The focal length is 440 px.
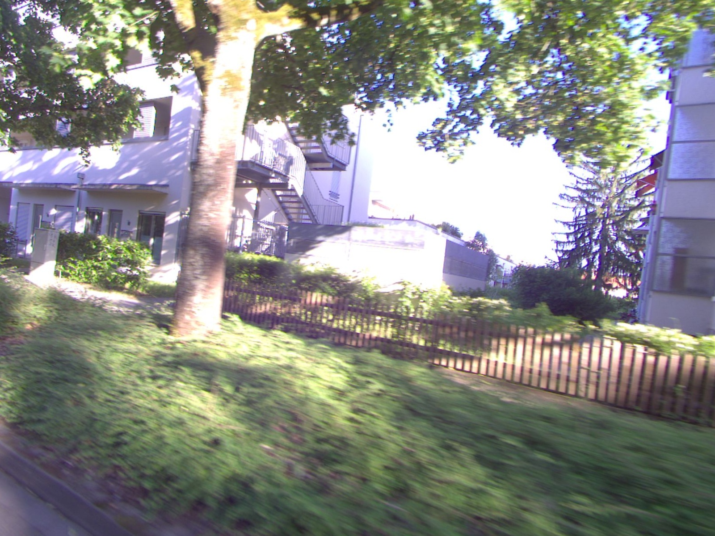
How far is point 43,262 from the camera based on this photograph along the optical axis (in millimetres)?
12555

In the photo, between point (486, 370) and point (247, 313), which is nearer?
point (486, 370)

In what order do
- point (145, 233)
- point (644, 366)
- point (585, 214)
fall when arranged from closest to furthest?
point (644, 366), point (145, 233), point (585, 214)

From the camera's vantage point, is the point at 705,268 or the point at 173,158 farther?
the point at 173,158

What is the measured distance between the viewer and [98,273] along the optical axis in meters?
12.4

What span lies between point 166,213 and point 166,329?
12.9 metres

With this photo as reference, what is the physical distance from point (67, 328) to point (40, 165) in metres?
20.3

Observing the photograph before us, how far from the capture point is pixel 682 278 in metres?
12.6

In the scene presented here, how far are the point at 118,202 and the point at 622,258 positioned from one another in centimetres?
4839

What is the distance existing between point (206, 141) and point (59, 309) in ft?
12.5

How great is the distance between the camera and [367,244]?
12.0 meters

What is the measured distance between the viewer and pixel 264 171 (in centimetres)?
1531

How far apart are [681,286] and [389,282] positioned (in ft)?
26.9

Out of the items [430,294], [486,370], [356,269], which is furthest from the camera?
[356,269]

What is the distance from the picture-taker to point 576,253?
51.1m

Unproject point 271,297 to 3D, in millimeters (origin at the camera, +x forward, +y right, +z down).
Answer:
(8755, -1724, 565)

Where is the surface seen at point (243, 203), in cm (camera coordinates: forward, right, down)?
(1863, -484, -266)

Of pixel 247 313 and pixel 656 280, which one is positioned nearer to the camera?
pixel 247 313

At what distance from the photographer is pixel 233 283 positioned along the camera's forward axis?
9419 millimetres

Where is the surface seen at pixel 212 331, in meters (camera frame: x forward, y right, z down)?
(4.32, -1.44, 0.61)

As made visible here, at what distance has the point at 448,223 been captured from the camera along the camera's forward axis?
5215 cm

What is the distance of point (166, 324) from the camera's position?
14.9 feet

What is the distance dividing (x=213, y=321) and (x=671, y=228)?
13.4 meters
